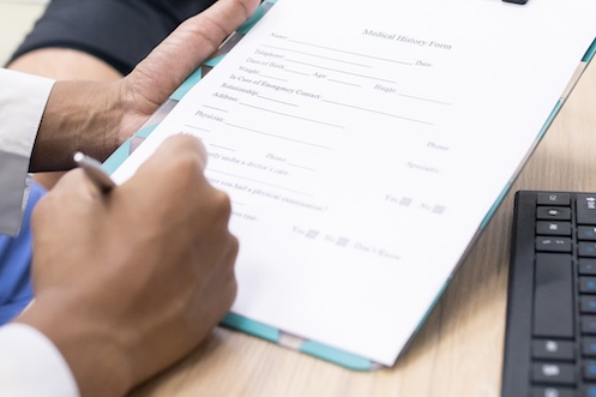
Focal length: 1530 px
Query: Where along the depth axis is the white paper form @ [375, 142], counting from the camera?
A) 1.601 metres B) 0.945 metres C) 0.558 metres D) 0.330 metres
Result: B)
